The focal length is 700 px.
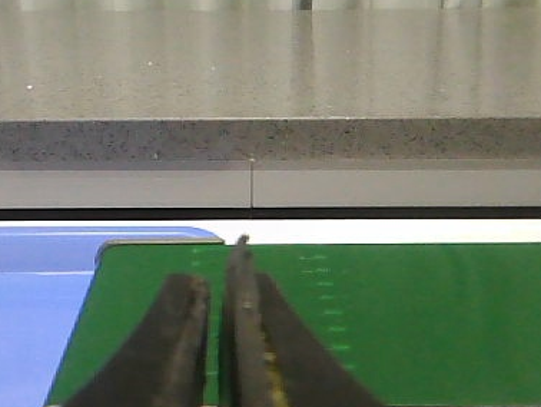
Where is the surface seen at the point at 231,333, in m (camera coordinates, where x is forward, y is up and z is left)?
(0.100, -0.018, 0.006)

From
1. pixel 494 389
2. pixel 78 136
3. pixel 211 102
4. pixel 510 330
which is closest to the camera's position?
pixel 494 389

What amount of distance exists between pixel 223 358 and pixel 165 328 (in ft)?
0.073

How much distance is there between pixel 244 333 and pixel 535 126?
0.569 metres

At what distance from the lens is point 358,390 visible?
0.257ft

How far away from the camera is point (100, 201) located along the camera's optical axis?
2.048 ft

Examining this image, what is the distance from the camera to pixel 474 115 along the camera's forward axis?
0.609m

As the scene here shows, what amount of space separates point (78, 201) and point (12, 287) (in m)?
0.130

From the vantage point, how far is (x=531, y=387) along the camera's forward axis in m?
0.326

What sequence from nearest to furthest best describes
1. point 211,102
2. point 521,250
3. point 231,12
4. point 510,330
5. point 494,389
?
point 494,389 → point 510,330 → point 521,250 → point 211,102 → point 231,12

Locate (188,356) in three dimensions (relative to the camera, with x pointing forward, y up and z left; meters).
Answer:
(0.087, -0.019, 0.010)

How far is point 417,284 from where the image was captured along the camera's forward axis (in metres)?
0.406

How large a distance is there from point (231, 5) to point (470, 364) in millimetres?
918

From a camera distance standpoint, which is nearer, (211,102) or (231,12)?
(211,102)

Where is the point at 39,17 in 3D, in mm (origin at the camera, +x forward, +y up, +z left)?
(1074, 292, 365)

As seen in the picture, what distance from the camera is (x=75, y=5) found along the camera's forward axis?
3.756 ft

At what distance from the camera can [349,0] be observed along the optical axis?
1.170 metres

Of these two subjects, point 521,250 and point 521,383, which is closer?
point 521,383

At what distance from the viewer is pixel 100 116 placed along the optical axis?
1.957 feet

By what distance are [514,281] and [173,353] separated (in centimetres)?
35.9

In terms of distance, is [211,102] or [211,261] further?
[211,102]

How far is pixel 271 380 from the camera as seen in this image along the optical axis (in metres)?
0.081

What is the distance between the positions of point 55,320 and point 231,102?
261 mm
